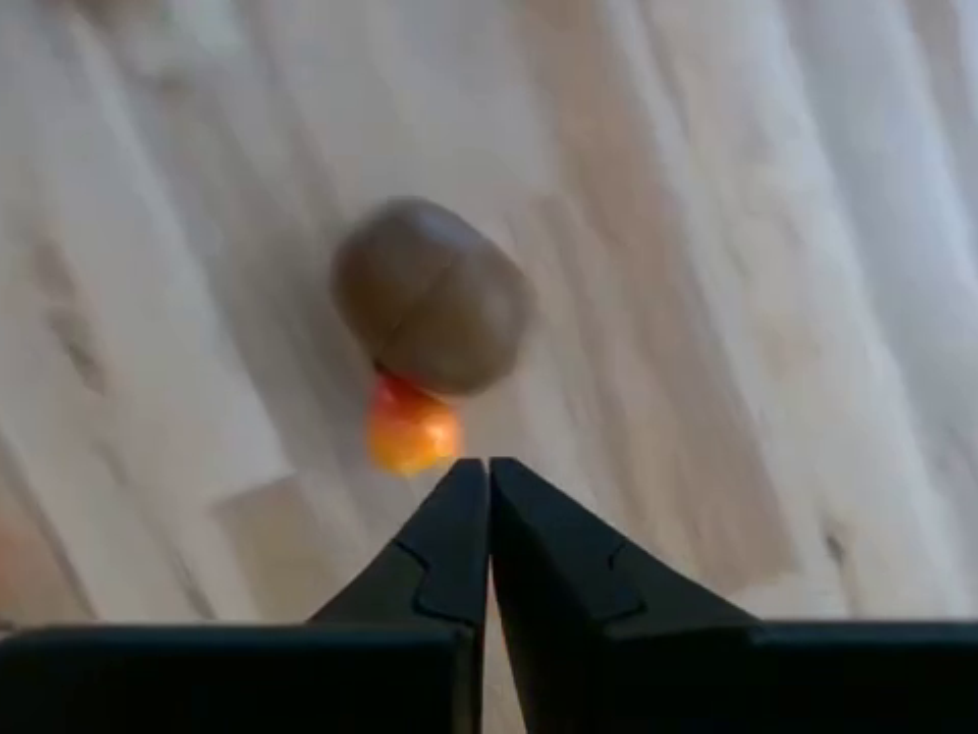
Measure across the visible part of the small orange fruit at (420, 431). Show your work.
Physical size ≈ 3.2 cm
Endpoints: (367, 417), (461, 443)
Apparent size = sqrt((461 - 367)^2 + (443 - 417)^2) = 98 px
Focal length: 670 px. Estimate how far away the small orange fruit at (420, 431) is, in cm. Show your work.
Depth = focal length * physical size / apparent size = 670 * 3.2 / 98 = 21.9 cm
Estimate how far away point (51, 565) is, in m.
0.242
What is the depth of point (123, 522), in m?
0.242
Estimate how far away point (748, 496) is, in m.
0.255
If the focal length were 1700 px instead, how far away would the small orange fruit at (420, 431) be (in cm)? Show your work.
Depth = focal length * physical size / apparent size = 1700 * 3.2 / 98 = 55.5 cm
